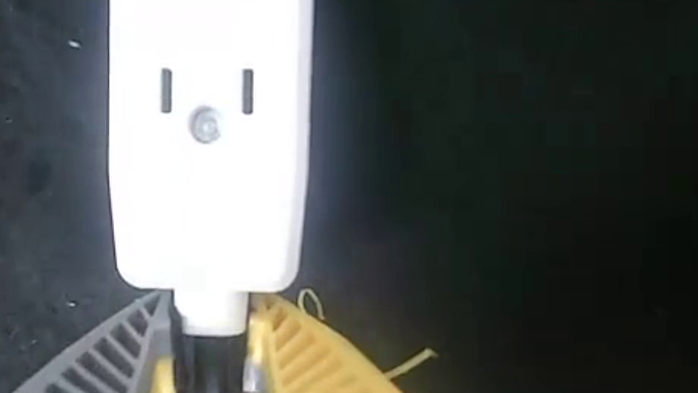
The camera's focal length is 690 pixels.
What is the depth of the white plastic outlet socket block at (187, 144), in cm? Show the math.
True span ~ 3.1 cm
Endpoints: (110, 144), (307, 144)
Span in the image = 307 - 110 = 197 px
Distance from the camera = focal length * true span / span in the image = 690 * 3.1 / 197 = 10.9 cm
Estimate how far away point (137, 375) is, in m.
0.103
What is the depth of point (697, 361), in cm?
13.5
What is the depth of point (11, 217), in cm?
14.4
